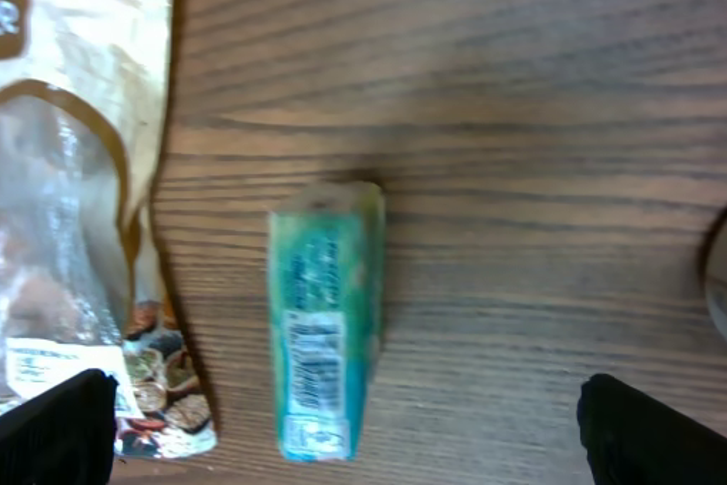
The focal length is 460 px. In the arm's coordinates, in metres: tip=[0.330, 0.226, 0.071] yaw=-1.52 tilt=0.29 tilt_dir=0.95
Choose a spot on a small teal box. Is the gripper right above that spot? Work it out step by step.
Small teal box: pixel (321, 314)
Spot straight below the gripper: (408, 270)
Error right in the image ≈ -0.017 m
Error up in the image ≈ 0.005 m (measured parallel to the ground, though from here the point appears below the landing spot)
Image right, in the arm's axes = (cos(yaw), sin(yaw)) = (cos(-1.52), sin(-1.52)) = (0.051, -0.999)
Image up, in the arm's axes = (-sin(yaw), cos(yaw)) = (0.999, 0.051)
Move = error right * image right + error up * image up = -0.017 * (0.051, -0.999) + 0.005 * (0.999, 0.051) = (0.004, 0.017) m
New position = tip + move = (0.330, 0.226) + (0.004, 0.017) = (0.334, 0.243) m
Length of the move = sqrt(0.004^2 + 0.017^2) = 0.017 m
Lined up (within 0.02 m)? 0.017 < 0.02, so yes
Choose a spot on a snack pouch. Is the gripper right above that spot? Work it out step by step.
Snack pouch: pixel (36, 184)
Spot straight below the gripper: (408, 270)
Error right in the image ≈ -0.132 m
Error up in the image ≈ 0.031 m
Image right, in the arm's axes = (cos(yaw), sin(yaw)) = (cos(-1.52), sin(-1.52)) = (0.051, -0.999)
Image up, in the arm's axes = (-sin(yaw), cos(yaw)) = (0.999, 0.051)
Move = error right * image right + error up * image up = -0.132 * (0.051, -0.999) + 0.031 * (0.999, 0.051) = (0.024, 0.133) m
New position = tip + move = (0.330, 0.226) + (0.024, 0.133) = (0.354, 0.359) m
Length of the move = sqrt(0.024^2 + 0.133^2) = 0.135 m
Lined up (within 0.02 m)? 0.135 >= 0.02, so no
